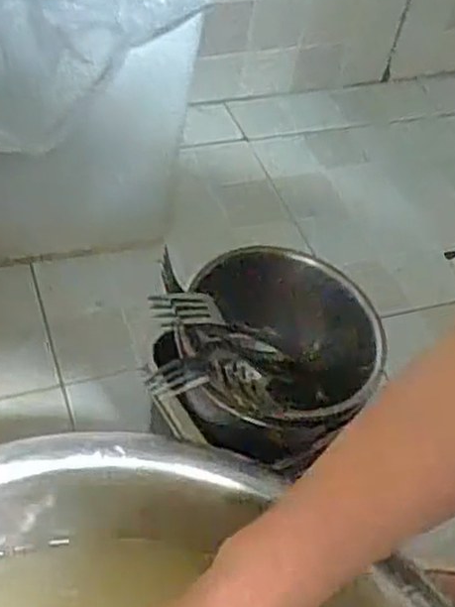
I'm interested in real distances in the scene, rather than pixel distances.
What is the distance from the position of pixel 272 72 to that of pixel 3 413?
0.60 m

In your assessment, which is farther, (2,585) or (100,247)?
(100,247)

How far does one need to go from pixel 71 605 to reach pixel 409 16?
827 mm

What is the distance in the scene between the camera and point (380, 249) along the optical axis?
0.87m

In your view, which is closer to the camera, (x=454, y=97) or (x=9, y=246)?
(x=9, y=246)

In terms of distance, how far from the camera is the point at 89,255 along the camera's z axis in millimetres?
773

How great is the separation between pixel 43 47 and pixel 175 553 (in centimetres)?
39.2

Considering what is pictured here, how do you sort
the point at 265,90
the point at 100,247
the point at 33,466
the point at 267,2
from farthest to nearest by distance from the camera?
the point at 265,90 → the point at 267,2 → the point at 100,247 → the point at 33,466

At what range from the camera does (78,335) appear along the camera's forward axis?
0.72m

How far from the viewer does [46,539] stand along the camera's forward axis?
1.658 feet

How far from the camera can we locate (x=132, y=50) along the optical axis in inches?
24.01

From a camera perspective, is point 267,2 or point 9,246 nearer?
point 9,246

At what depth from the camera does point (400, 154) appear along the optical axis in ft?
3.35

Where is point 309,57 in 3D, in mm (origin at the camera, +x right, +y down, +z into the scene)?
(114, -341, 1032)

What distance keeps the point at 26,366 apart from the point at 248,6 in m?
0.53

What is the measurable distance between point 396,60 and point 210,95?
26.3cm

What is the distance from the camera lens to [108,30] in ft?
1.92

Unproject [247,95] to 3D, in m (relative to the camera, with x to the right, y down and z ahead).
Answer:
(0.027, -0.285, 1.022)

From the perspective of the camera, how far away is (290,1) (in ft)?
3.14

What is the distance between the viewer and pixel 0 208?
27.20 inches

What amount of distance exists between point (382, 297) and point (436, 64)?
43.9 centimetres

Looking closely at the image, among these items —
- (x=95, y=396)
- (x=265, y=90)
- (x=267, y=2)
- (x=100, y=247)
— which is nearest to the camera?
(x=95, y=396)

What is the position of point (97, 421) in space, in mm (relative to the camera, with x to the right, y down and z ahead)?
(-112, 101, 647)
